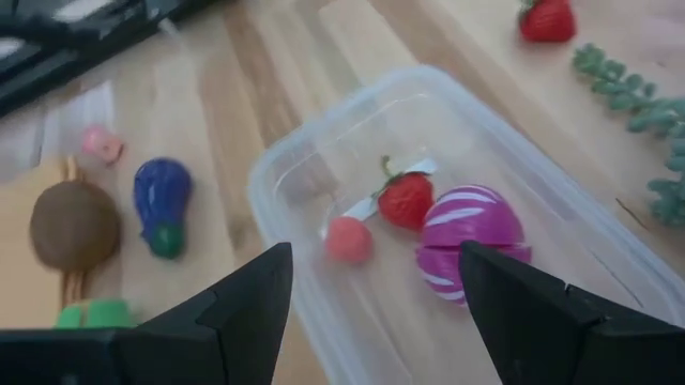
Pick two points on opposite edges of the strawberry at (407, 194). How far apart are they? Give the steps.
Actual size: about 3.0 cm
Endpoints: (394, 225), (418, 172)
Size in the image = sqrt((418 - 394)^2 + (225 - 172)^2) = 58 px
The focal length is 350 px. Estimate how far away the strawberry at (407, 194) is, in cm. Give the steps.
Depth = focal length * actual size / size in the image = 350 * 3.0 / 58 = 18.1 cm
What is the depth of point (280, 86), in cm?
29.0
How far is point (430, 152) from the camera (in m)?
0.223
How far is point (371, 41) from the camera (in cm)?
28.4
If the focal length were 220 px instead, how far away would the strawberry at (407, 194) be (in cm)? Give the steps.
Depth = focal length * actual size / size in the image = 220 * 3.0 / 58 = 11.4 cm
